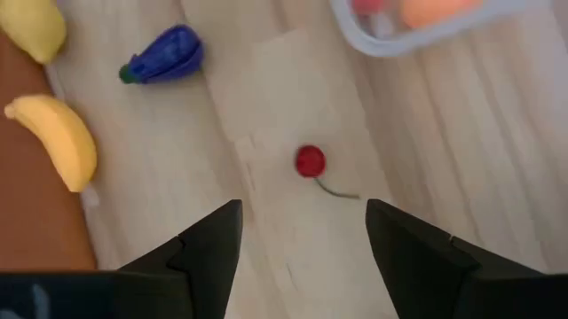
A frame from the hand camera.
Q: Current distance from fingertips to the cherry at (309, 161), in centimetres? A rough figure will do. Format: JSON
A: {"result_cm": 12}
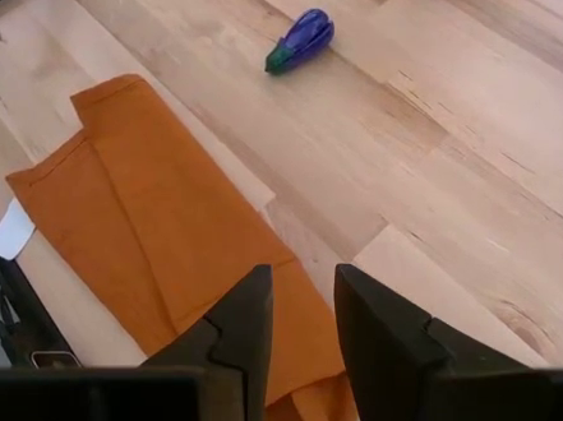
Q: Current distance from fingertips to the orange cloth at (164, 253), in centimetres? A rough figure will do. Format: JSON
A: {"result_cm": 24}
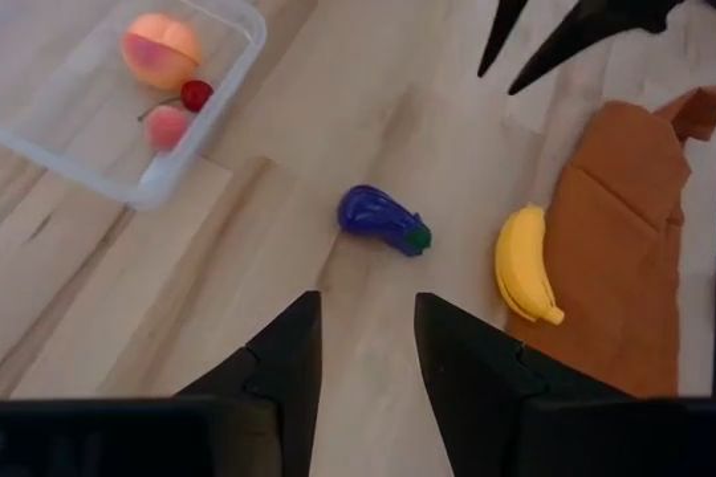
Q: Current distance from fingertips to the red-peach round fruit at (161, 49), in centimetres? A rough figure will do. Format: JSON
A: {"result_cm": 27}
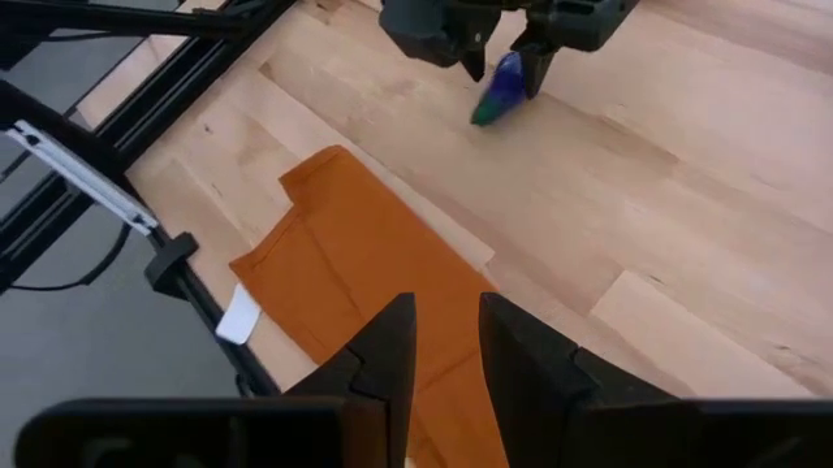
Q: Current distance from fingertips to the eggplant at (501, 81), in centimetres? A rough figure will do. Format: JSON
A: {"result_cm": 30}
